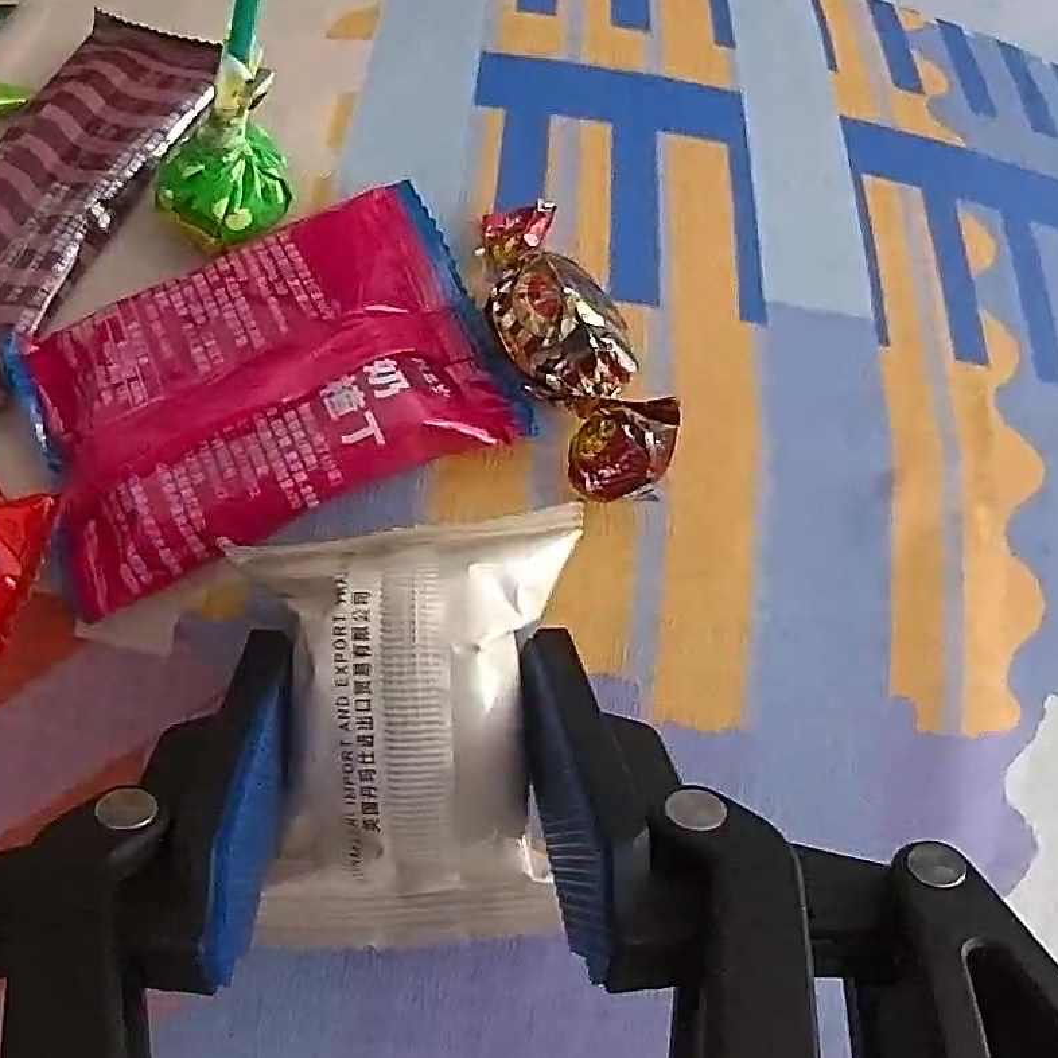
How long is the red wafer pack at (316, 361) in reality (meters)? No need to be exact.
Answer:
0.08 meters
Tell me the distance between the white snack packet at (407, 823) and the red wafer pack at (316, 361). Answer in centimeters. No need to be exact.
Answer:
7 centimeters
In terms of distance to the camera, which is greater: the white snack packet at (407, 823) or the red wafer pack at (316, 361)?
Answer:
the red wafer pack
